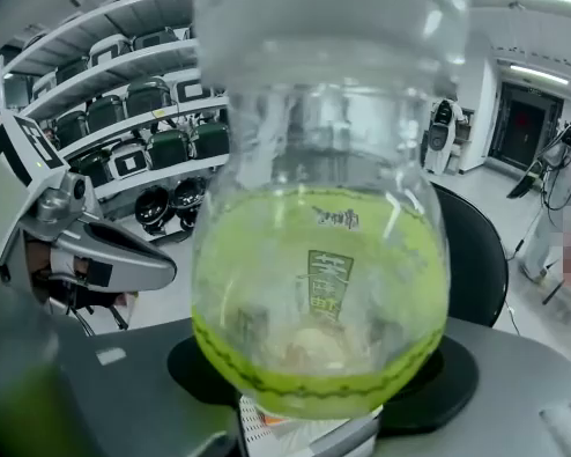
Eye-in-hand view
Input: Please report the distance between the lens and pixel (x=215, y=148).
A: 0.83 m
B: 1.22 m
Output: B
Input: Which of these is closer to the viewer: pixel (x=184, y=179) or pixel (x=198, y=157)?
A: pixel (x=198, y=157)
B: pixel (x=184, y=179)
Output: A
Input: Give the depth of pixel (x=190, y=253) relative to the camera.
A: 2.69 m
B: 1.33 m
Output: B
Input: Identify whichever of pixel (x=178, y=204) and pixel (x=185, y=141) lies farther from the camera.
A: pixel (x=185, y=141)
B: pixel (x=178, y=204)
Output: B
